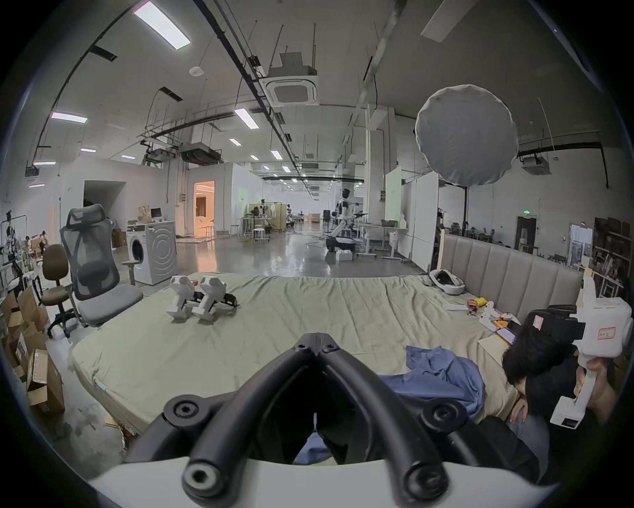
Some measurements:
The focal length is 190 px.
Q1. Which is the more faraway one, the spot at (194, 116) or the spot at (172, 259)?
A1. The spot at (194, 116) is farther.

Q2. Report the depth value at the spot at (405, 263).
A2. Roughly 3.81 metres.

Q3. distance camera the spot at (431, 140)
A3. Estimated at 1.06 metres.

